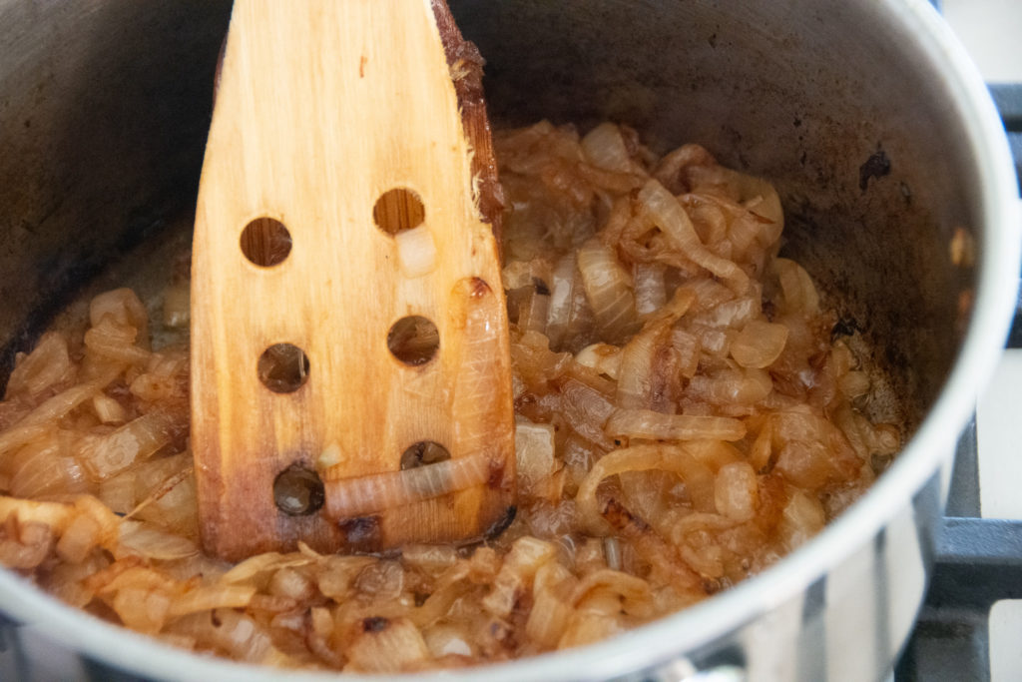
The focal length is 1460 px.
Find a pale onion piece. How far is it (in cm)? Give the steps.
Location: (403, 485)
Endpoints: (326, 502), (490, 467)
Apparent size = √((490 - 326)² + (502 - 467)²) = 168 px
Physical size ≈ 3.2 cm
Depth = focal length · physical size / apparent size = 1460 · 3.2 / 168 = 27.8 cm
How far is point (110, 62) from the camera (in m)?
0.301
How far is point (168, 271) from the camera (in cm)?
34.2
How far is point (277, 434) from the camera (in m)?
0.278
